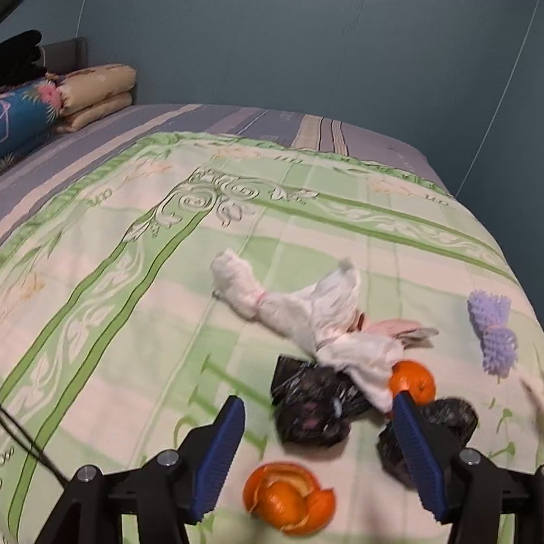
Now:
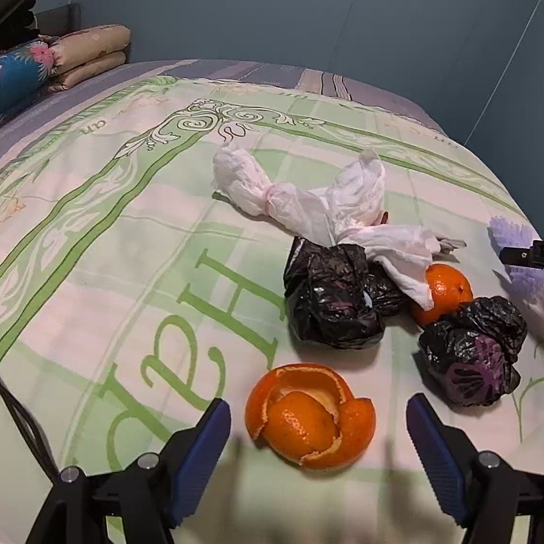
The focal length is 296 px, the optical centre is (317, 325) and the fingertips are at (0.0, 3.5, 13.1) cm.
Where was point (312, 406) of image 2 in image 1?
[290, 492]
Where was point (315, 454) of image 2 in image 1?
[290, 526]
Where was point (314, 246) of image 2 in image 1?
[294, 362]
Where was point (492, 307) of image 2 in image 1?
[441, 411]
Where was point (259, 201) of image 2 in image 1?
[251, 308]
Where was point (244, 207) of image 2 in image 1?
[239, 310]
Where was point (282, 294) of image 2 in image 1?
[270, 401]
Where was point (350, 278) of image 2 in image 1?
[320, 396]
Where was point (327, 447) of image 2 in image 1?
[298, 522]
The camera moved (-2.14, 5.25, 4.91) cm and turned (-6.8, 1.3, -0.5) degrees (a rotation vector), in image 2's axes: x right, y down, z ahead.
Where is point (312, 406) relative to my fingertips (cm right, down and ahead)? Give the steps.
In image 1: (290, 492)
Lens distortion: too large to triangulate
Estimated depth ≈ 13.4 cm
Right of the camera ≈ -0.3 cm
Down from the camera ≈ 3.8 cm
From the fingertips = (right, down, depth) - fingertips = (-0.3, 3.8, 13.4) - (0.0, 3.5, 13.1) = (-0.3, 0.3, 0.3) cm
Would closing now pinch that exact spot? yes
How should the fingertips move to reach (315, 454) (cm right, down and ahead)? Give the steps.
In image 1: (290, 526)
Lens distortion: too large to triangulate
Estimated depth ≈ 12.3 cm
Right of the camera ≈ -0.1 cm
Down from the camera ≈ 5.8 cm
From the fingertips = (right, down, depth) - fingertips = (-0.1, 5.8, 12.3) - (0.0, 3.5, 13.1) = (-0.1, 2.3, -0.8) cm
Would closing now pinch that exact spot? no
